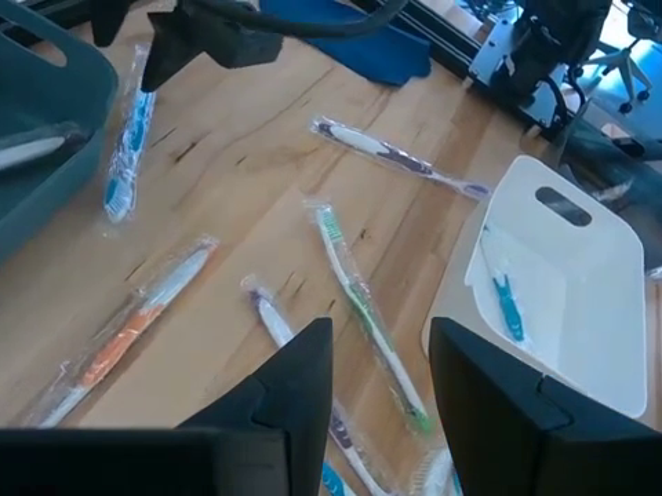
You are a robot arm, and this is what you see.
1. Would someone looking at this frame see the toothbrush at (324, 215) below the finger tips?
No.
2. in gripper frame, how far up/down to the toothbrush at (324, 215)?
Down 41 mm.
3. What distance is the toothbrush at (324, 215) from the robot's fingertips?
Roughly 261 mm.
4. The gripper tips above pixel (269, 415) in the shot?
Yes.
